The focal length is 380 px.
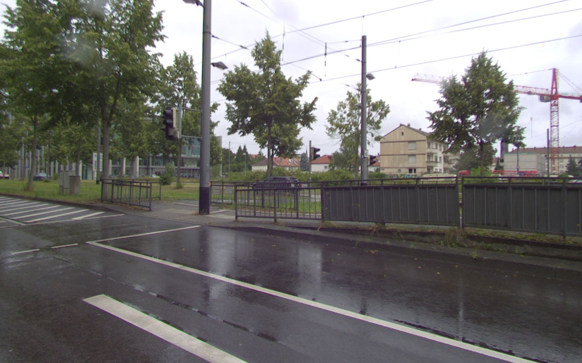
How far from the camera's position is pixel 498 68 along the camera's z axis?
27520 millimetres

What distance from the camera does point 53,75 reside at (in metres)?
14.9

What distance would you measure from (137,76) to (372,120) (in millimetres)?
25252

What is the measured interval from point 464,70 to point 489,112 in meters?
3.36

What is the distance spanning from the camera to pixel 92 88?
16212 mm

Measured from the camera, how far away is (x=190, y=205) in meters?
12.5

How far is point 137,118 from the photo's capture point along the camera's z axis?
37.3 metres

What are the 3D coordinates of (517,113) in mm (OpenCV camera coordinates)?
(16577, -4882, 29081)

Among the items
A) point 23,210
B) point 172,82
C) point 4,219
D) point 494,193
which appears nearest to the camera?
point 494,193

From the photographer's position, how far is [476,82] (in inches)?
1076

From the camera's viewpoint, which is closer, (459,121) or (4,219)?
(4,219)

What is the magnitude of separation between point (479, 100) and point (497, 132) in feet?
10.3

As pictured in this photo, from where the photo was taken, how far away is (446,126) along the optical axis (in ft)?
93.7

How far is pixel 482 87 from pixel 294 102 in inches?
528

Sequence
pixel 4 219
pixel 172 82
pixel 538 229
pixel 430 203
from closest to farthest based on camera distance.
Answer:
pixel 538 229, pixel 430 203, pixel 4 219, pixel 172 82

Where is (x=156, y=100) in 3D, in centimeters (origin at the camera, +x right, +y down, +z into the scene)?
(-1080, -634, 2970)

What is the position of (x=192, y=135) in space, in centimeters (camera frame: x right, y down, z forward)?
(-817, -374, 3096)

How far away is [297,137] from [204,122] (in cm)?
2800

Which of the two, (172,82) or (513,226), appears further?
(172,82)

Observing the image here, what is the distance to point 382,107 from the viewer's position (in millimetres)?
33479

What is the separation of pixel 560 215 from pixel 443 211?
1.65 metres

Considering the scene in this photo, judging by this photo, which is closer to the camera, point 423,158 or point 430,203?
point 430,203

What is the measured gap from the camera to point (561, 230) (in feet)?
19.5
